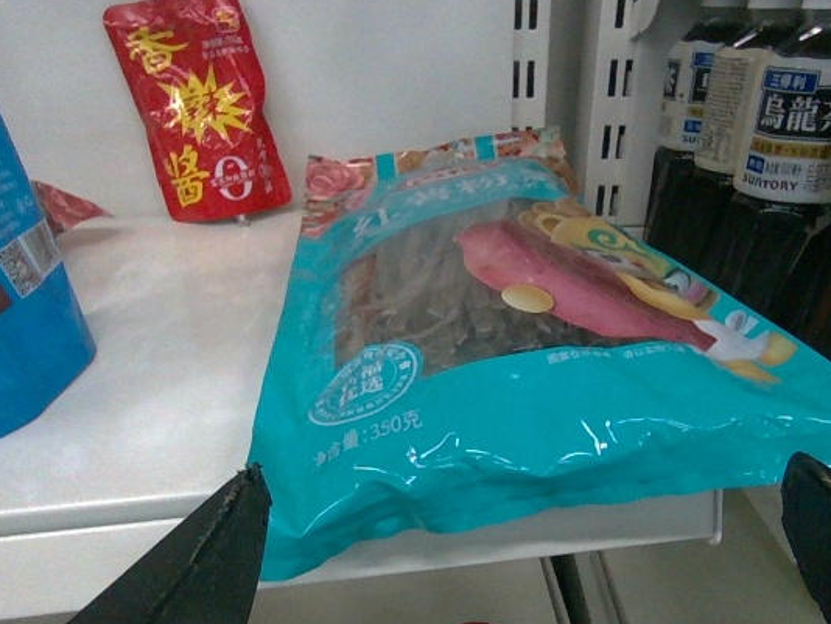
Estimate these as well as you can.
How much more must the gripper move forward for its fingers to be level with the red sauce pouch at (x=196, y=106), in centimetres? 39.4 cm.
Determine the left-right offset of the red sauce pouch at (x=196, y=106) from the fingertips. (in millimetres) Left: 197 mm.
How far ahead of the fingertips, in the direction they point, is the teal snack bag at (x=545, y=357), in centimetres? 10.8 cm.
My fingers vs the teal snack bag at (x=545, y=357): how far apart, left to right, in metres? Right: 0.018 m.
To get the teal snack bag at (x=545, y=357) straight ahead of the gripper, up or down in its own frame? Down.
